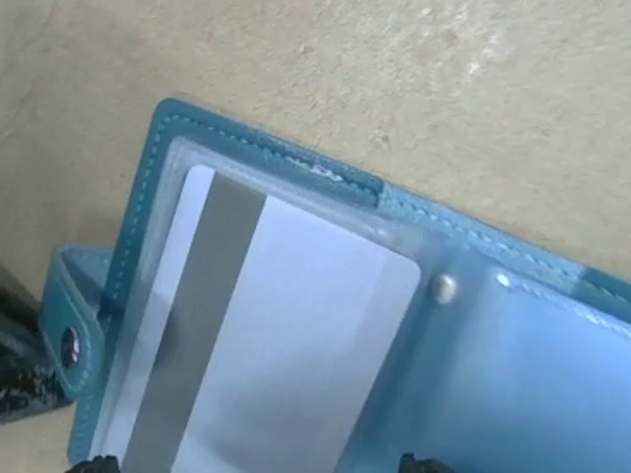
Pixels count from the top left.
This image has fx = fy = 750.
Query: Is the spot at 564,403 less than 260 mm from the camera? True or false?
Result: true
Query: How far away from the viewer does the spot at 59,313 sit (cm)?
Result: Estimated at 17.0 cm.
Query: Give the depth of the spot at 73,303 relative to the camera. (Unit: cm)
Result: Its depth is about 16.5 cm.
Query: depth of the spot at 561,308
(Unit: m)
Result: Maybe 0.148 m.
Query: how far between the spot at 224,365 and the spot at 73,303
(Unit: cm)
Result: I'd say 3.7 cm.
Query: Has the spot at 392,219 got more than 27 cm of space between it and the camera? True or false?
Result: false
